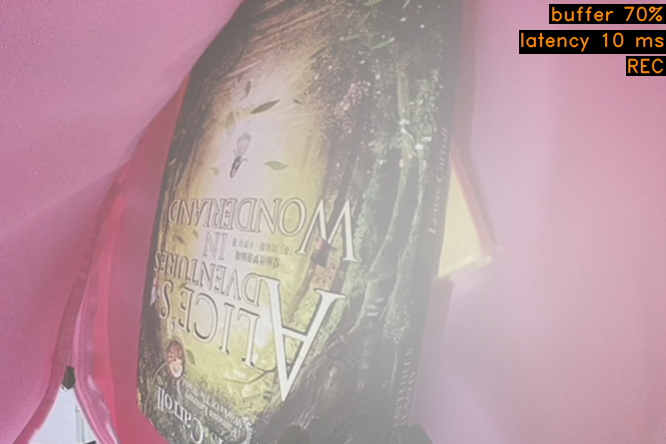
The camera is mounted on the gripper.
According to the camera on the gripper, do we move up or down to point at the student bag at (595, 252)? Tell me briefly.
Up, as the camera sees it.
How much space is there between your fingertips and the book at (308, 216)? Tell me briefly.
Around 6.1 centimeters to the book at (308, 216).
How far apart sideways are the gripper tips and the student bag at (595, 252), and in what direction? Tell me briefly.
5.8 centimeters right, approximately.
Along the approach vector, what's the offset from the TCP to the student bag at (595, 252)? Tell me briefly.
1.6 centimeters more.
